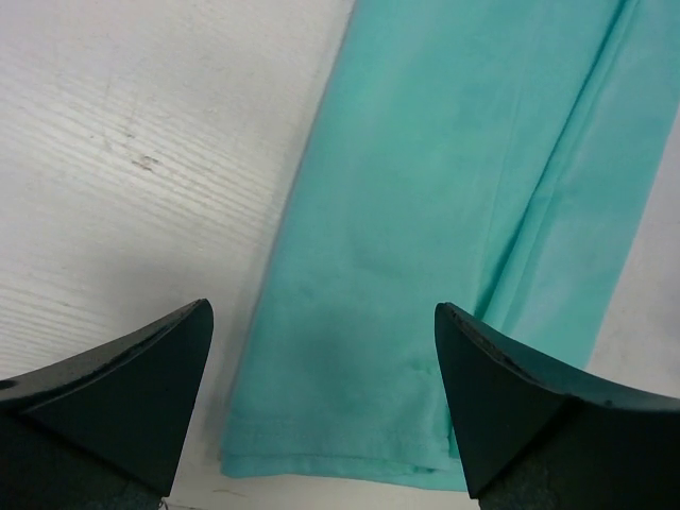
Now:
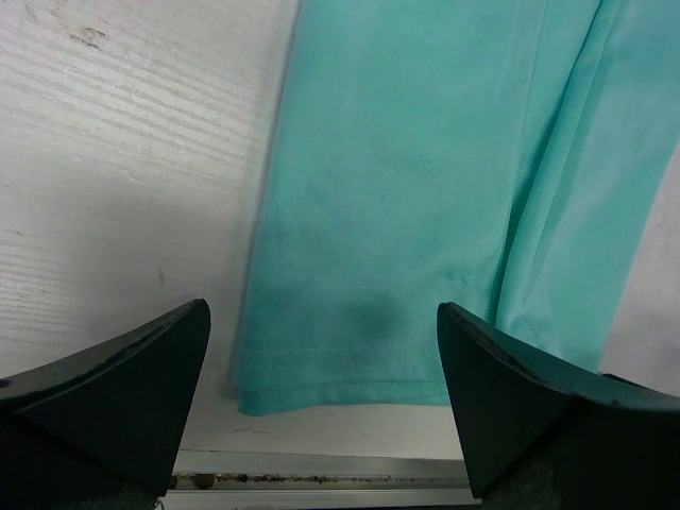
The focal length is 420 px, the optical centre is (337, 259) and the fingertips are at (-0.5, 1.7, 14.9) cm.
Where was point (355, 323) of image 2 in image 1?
[330, 401]
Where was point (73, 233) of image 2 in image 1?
[108, 307]
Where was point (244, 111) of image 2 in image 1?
[256, 220]
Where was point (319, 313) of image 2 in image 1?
[300, 390]
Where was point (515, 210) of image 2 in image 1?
[478, 313]
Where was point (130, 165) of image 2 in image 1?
[160, 257]
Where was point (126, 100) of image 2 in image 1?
[166, 209]
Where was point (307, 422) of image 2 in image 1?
[280, 489]
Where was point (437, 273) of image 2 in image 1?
[405, 364]
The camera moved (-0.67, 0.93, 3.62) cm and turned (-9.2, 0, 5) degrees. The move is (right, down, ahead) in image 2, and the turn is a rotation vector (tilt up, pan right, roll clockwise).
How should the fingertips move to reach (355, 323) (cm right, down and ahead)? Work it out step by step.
Same point in image 1: (330, 401)
Lens distortion: small
Corrected for the turn = (330, 401) rotated by (9.2, 0, -5) degrees = (339, 329)
Disparity in x = 339 - 355 = -16 px
Pixels from centre = 339 - 337 = 2 px
Depth = (focal length * move right - pixels from centre * move ahead) / disparity = (420 * (-0.67) - 2 * 3.62) / (-16) = (-281.4 - 7.24) / (-16) = -288.64 / (-16) = 18.0 cm
Right of the camera = (x - centre x) * depth / focal length = (355 - 337) * 18.0 / 420 = 0.8 cm
Down from the camera = (y - centre y) * depth / focal length = (323 - 259) * 18.0 / 420 = 2.7 cm
From the fingertips = (right, down, depth) - fingertips = (0.8, 2.7, 18.0) - (-0.5, 1.7, 14.9) = (1.3, 1.0, 3.1) cm
Between the fingers? no
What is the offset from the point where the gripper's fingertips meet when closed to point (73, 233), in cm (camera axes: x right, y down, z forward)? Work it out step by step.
Same point in image 1: (108, 307)
Lens distortion: small
Corrected for the turn = (108, 307) rotated by (9.2, 0, -5) degrees = (112, 259)
Disparity in x = 112 - 73 = 39 px
Pixels from centre = 112 - 337 = -225 px
Depth = (focal length * move right - pixels from centre * move ahead) / disparity = (420 * (-0.67) - (-225) * 3.62) / 39 = (-281.4 - (-814.5)) / 39 = 533.1 / 39 = 13.7 cm
Right of the camera = (x - centre x) * depth / focal length = (73 - 337) * 13.7 / 420 = -8.6 cm
Down from the camera = (y - centre y) * depth / focal length = (233 - 259) * 13.7 / 420 = -0.8 cm
From the fingertips = (right, down, depth) - fingertips = (-8.6, -0.8, 13.7) - (-0.5, 1.7, 14.9) = (-8.1, -2.5, -1.2) cm
Between the fingers? no
